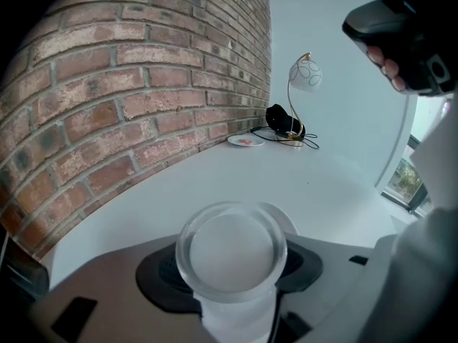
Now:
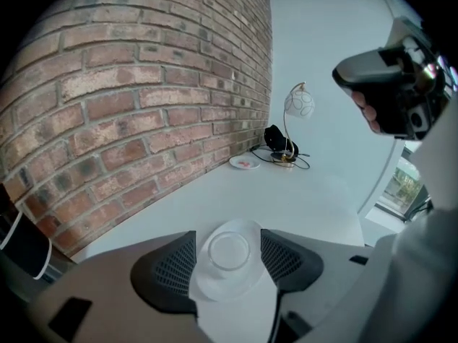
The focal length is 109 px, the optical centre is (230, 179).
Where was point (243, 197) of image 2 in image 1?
[247, 176]
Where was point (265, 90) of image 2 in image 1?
[265, 69]
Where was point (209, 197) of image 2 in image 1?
[201, 177]
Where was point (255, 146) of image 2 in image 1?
[256, 127]
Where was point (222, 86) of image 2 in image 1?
[217, 52]
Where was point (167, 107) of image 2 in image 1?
[150, 66]
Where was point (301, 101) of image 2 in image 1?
[309, 69]
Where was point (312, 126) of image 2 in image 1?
[317, 106]
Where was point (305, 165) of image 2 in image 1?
[313, 145]
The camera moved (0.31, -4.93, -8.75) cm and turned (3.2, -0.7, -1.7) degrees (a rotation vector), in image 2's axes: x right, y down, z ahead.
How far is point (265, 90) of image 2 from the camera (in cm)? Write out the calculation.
In image 1: (265, 69)
Lens distortion: too large to triangulate
Estimated depth ≈ 62.5 cm
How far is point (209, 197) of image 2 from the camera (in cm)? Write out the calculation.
In image 1: (201, 177)
Lens distortion: small
Corrected for the turn = (201, 177) rotated by (-3.2, 0.7, 1.7) degrees = (202, 182)
Parallax in y = 182 - 197 = -15 px
Pixels from centre = 182 - 179 = 3 px
Depth = (focal length · move down - pixels from centre · move ahead) / parallax = (109 · (-4.93) - 3 · (-8.75)) / (-15) = (-537.37 - (-26.25)) / (-15) = -511.12 / (-15) = 34.1 cm
